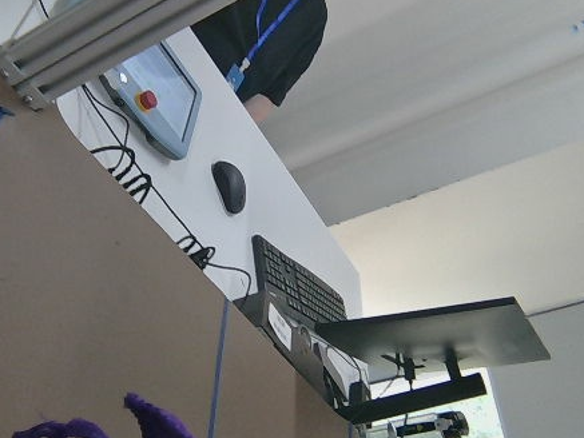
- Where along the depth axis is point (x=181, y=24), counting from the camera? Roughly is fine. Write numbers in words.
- Fifty-five centimetres
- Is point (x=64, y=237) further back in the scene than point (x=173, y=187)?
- No
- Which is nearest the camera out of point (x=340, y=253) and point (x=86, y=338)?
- Point (x=86, y=338)
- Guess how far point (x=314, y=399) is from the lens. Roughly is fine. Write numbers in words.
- Ninety-four centimetres
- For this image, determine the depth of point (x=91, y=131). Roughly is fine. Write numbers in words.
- Eighty-nine centimetres
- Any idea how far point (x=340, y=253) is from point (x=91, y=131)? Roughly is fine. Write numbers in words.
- Seventy-six centimetres
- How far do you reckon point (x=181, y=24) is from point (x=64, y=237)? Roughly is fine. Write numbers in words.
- Twenty-three centimetres
